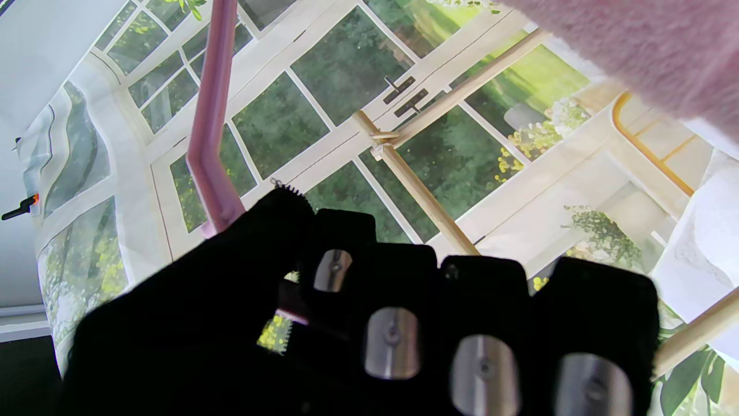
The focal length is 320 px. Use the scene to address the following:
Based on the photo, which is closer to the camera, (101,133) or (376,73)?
(376,73)

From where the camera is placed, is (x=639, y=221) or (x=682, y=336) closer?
(x=682, y=336)

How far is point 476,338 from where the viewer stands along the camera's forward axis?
0.06 m

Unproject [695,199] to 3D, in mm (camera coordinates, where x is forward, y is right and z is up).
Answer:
(446, 457, 15)

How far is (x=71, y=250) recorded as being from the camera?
2.259 ft

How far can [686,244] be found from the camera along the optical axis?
437 mm

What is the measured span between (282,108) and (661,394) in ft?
2.55

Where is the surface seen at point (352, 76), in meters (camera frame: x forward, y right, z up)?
(0.640, -0.051, 0.270)

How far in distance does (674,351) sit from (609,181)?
1.011 feet

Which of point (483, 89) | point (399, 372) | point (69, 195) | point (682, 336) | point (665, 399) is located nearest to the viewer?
point (399, 372)

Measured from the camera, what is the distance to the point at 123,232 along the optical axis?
0.67 meters

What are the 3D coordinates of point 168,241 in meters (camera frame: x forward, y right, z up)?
(0.640, -0.427, -0.066)

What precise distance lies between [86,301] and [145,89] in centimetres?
52.6

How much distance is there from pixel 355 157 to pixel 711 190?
1.788 feet

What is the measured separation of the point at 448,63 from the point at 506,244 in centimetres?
35.2

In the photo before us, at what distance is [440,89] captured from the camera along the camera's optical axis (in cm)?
58.5

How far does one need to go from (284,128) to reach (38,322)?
2.16m

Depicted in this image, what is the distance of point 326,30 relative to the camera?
0.68 m

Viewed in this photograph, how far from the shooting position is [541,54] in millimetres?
558

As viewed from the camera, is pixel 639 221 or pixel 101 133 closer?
pixel 639 221

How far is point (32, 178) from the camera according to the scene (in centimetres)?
81.0

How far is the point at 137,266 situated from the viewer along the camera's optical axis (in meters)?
0.63

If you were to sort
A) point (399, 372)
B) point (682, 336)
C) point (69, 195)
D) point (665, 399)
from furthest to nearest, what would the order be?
point (69, 195) > point (665, 399) > point (682, 336) > point (399, 372)
